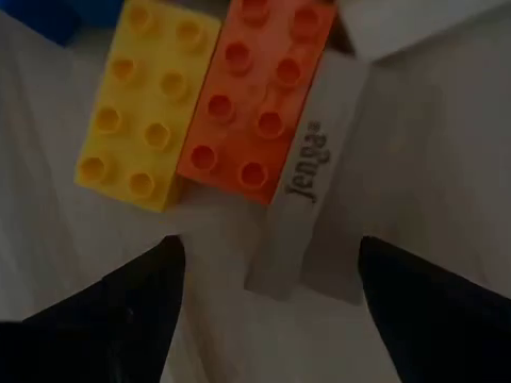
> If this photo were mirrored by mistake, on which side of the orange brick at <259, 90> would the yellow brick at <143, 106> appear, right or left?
right
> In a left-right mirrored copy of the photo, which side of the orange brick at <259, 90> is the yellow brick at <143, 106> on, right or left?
right
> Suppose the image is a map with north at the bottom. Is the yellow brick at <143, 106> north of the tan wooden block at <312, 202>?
no
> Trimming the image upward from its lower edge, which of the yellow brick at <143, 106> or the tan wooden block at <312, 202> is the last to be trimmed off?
the yellow brick
